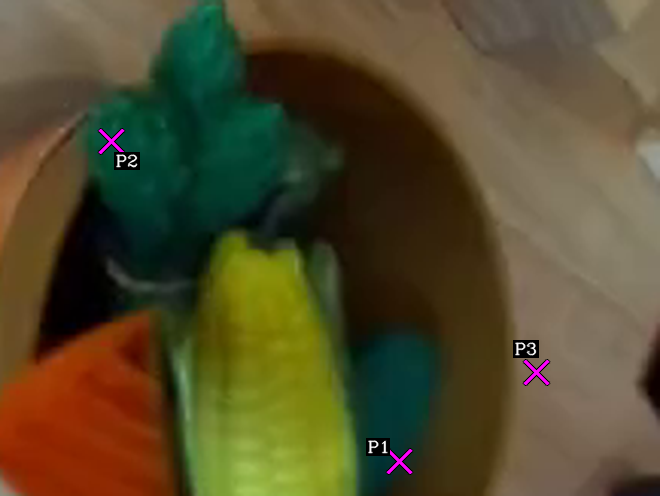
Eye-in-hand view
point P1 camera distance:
27.9 centimetres
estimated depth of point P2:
18.5 centimetres
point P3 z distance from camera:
46.3 centimetres
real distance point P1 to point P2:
13.0 centimetres
